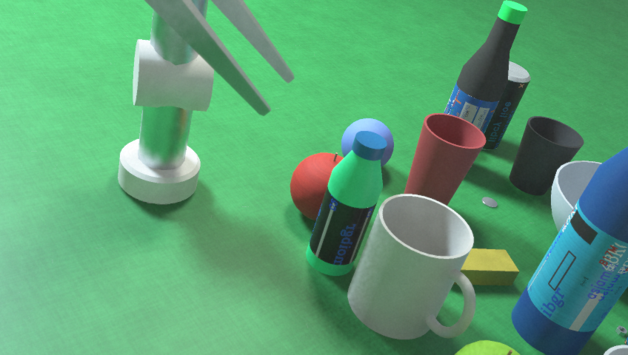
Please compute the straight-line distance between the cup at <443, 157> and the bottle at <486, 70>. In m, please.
0.153
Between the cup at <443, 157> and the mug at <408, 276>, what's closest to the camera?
mug
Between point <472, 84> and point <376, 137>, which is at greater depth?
point <472, 84>
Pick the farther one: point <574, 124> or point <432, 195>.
point <574, 124>
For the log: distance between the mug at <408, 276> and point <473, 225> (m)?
0.257
